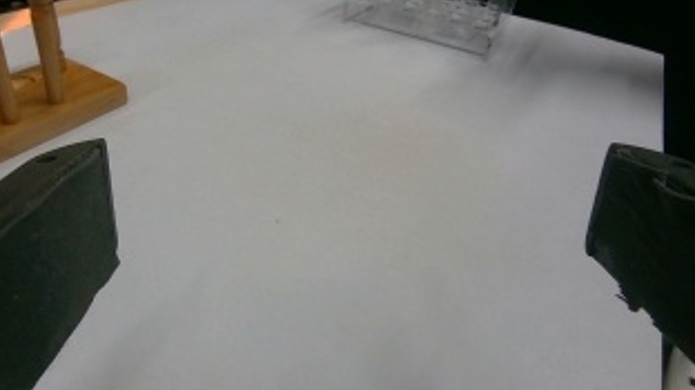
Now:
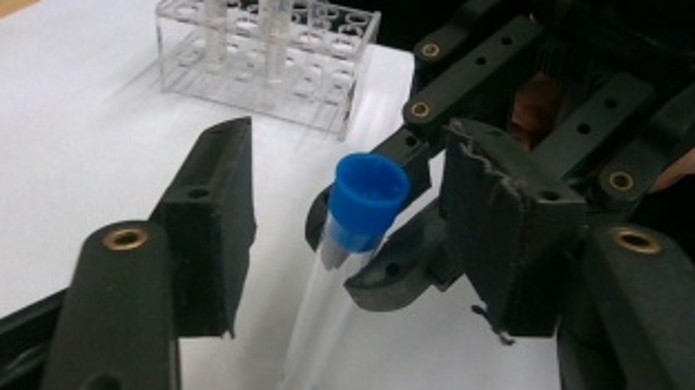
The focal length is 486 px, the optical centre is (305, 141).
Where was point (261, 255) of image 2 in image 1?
[423, 106]
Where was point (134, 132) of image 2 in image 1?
[324, 39]
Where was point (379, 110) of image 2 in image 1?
[518, 48]
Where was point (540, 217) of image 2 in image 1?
on the gripper
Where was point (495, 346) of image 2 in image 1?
hidden
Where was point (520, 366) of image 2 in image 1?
hidden
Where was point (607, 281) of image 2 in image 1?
on the gripper
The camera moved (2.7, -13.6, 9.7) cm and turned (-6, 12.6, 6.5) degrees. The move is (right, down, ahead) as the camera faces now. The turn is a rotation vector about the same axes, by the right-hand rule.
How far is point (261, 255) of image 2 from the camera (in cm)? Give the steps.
In image 1: (423, 106)
Lens distortion: small
Without the rotation = (423, 106) rotated by (6, -12.6, -6.5) degrees = (307, 49)
Shift in y = 49 - 255 = -206 px
Pixels from centre = 49 - 141 = -92 px
Depth = (focal length × move down - pixels from centre × move ahead) / shift = (486 × (-13.6) - (-92) × 9.7) / (-206) = (-6609.6 - (-892.4)) / (-206) = -5717.2 / (-206) = 27.8 cm
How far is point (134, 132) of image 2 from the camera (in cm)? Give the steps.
In image 1: (324, 39)
Lens distortion: small
Without the rotation = (324, 39) rotated by (6, -12.6, -6.5) degrees = (200, -13)
Shift in y = -13 - 132 = -145 px
Pixels from centre = -13 - 141 = -154 px
Depth = (focal length × move down - pixels from centre × move ahead) / shift = (486 × (-13.6) - (-154) × 9.7) / (-145) = (-6609.6 - (-1493.8)) / (-145) = -5115.8 / (-145) = 35.3 cm
